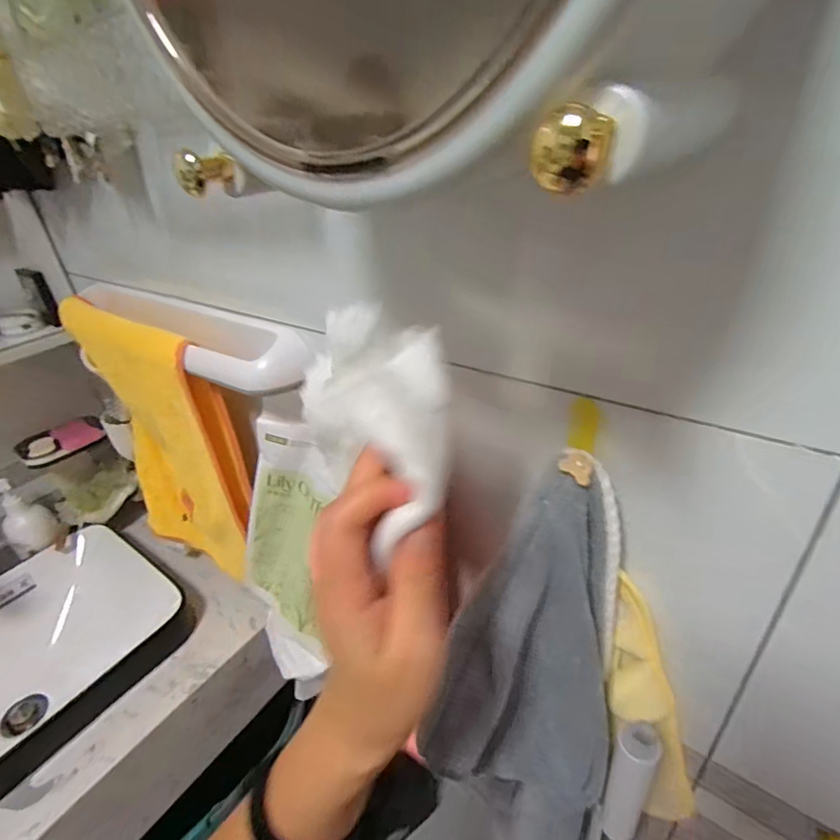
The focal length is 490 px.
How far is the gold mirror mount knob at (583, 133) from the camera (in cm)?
11.6
